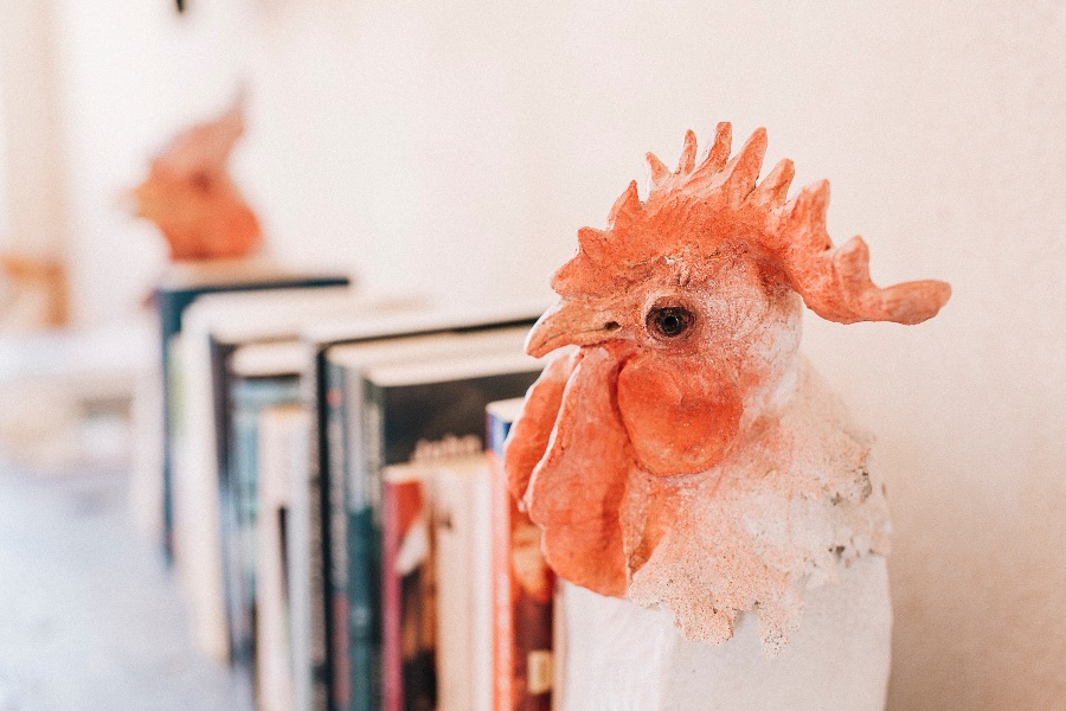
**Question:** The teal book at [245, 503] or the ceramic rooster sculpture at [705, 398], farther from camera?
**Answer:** It's the teal book.

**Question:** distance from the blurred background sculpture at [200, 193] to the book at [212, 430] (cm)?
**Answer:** About 38.8 cm.

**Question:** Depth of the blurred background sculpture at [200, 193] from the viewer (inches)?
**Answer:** Estimated at 51.6 in.

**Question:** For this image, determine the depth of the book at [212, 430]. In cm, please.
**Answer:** 97.9 cm, roughly.

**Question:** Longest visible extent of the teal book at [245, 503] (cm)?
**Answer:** Probably 17.7 cm.

